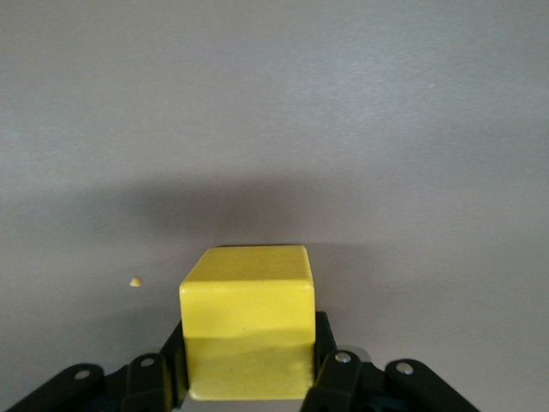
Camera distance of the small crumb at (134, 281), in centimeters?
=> It's about 16.8 cm away.
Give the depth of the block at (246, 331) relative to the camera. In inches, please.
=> About 4.8 in from the camera.
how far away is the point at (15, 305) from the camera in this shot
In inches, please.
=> Roughly 6.8 in.
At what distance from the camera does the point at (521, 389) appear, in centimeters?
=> Approximately 17.0 cm.
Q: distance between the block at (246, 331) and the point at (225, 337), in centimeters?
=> Just about 0.9 cm.
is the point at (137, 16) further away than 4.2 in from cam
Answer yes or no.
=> yes
